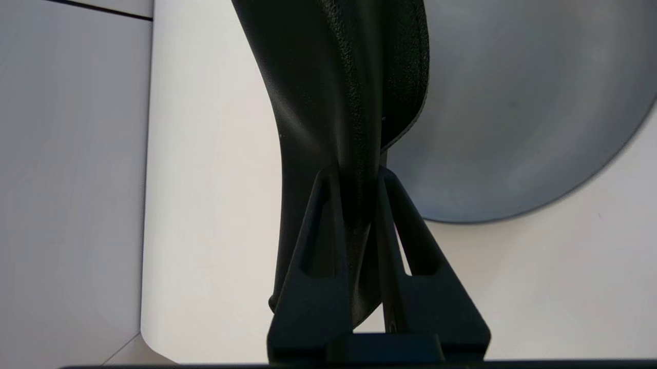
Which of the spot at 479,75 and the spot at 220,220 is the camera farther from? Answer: That's the spot at 220,220.
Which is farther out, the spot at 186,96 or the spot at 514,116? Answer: the spot at 186,96
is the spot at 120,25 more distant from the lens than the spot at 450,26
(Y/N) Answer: Y.
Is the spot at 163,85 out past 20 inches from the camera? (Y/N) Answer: N.
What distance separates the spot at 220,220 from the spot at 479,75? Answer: The distance is about 11.0 inches.
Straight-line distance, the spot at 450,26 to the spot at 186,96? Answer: That's roughly 9.6 inches.
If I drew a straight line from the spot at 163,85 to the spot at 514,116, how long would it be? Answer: The distance is about 12.4 inches.
